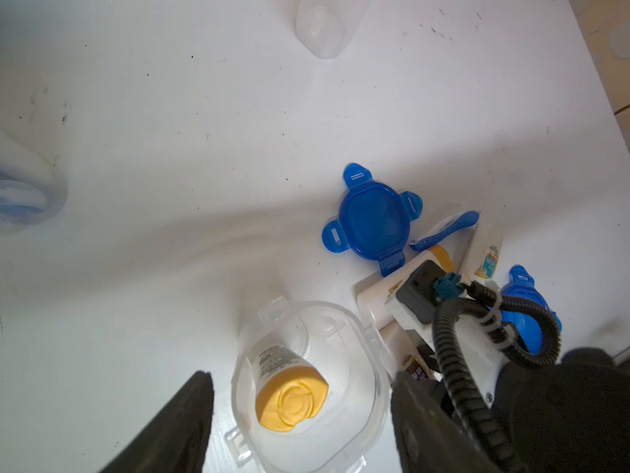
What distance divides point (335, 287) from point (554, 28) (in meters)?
0.563

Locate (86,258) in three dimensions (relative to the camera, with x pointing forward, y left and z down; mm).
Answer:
(222, 202, 18)

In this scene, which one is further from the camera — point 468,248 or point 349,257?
point 468,248

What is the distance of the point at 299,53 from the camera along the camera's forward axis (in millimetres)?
314

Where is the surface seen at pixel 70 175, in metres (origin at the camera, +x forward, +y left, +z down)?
(0.228, 0.222, -0.052)

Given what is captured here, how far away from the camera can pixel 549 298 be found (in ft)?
1.199

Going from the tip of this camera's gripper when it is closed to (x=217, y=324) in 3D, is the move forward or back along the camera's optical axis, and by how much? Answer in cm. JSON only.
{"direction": "forward", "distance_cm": 14.9}

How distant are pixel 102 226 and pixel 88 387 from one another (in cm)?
12.7

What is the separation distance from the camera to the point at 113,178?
9.33 inches

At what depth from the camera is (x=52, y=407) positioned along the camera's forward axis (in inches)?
7.89

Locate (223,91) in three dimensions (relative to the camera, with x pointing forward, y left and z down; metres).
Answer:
(0.280, 0.100, -0.147)

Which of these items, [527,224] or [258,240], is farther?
[527,224]

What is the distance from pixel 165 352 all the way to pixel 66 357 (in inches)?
2.94

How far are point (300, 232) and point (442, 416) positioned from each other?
0.718ft

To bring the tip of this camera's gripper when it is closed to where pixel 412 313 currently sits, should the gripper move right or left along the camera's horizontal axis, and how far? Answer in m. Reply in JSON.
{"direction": "right", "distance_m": 0.084}

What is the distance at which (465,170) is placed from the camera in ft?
1.174

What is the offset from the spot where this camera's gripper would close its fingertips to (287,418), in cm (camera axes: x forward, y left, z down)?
(4.6, 1.1, 4.1)

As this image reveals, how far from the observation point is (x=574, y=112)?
0.439 meters

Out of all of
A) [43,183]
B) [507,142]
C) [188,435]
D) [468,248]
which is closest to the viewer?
[188,435]

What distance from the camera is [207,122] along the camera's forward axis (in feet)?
0.886

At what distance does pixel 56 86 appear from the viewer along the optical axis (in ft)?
0.770

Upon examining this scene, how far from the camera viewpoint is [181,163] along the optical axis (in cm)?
25.7

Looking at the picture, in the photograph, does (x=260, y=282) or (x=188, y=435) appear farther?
(x=260, y=282)

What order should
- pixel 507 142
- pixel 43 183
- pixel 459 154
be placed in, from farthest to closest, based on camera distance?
pixel 507 142 → pixel 459 154 → pixel 43 183

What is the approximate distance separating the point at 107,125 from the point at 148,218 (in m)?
0.094

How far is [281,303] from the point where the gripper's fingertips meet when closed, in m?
0.172

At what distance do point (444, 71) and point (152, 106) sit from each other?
14.71 inches
